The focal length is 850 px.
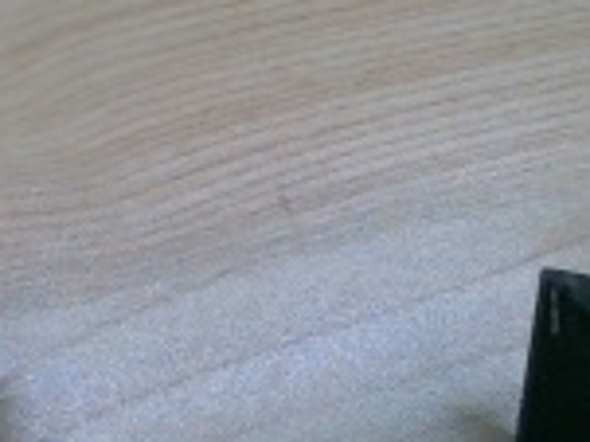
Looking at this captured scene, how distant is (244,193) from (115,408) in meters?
0.038

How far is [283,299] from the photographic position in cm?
11.7

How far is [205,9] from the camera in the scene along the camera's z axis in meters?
0.144

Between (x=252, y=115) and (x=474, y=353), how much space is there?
0.159ft

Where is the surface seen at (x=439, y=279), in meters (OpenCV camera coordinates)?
(0.019, 0.008, 0.122)

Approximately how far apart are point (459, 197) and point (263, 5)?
4.7cm

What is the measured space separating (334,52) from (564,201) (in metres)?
0.042

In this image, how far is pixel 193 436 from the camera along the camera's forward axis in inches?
4.10

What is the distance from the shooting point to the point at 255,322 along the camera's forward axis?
0.374 feet

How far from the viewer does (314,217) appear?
0.125m

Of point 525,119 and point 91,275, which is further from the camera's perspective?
point 525,119

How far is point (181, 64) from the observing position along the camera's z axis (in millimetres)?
137

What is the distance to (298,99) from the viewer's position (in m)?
0.136

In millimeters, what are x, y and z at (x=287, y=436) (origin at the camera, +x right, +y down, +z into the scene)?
(-1, 27, 106)

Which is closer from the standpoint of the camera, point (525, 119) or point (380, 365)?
point (380, 365)

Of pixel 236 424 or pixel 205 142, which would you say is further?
pixel 205 142

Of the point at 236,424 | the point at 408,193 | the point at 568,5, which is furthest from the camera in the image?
the point at 568,5

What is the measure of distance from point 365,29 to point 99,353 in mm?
72

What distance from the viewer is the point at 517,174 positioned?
0.134m

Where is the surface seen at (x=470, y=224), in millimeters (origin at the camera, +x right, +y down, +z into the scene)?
(24, 1, 128)

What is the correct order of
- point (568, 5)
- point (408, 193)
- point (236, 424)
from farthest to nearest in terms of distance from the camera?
point (568, 5) → point (408, 193) → point (236, 424)

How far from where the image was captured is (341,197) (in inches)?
5.01
